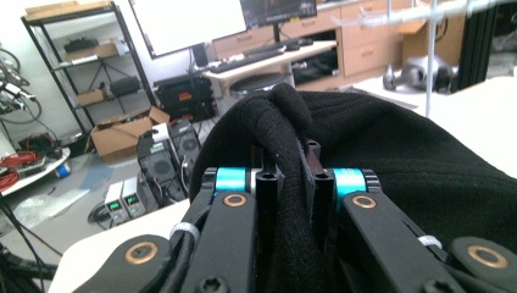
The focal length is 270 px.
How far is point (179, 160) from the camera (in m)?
1.598
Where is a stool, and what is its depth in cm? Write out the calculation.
Location: (257, 83)
Edges: (231, 91), (286, 76)
Span in the image = √((286 - 231)² + (91 - 76)²) = 57 px
Real span ≈ 29.9 cm
Depth = focal length · real span / span in the image = 270 · 29.9 / 57 = 141.6 cm
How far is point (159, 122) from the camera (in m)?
2.307
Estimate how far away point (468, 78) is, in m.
1.373
